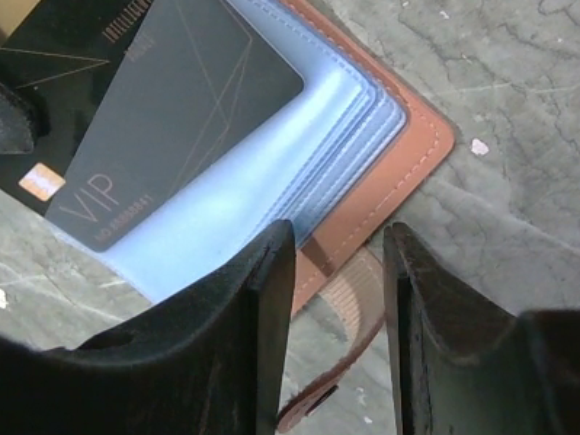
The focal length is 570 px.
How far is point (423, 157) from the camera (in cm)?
14.2
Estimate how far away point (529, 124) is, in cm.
13.3
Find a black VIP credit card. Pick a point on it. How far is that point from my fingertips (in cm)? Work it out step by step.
Where the fingertips would meet: pixel (348, 226), depth ≈ 14.9 cm
Black VIP credit card: pixel (147, 74), depth ≈ 13.7 cm
Ahead = object depth − fingertip depth = 13.7 − 14.9 = -1.2 cm
Right of the fingertips ≈ -4.8 cm
Down from the fingertips ≈ -3.8 cm
Straight-line distance = √(ahead² + right² + down²) = √((-1.2)² + (-4.8)² + (-3.8)²) = 6.2 cm
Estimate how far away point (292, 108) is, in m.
0.137
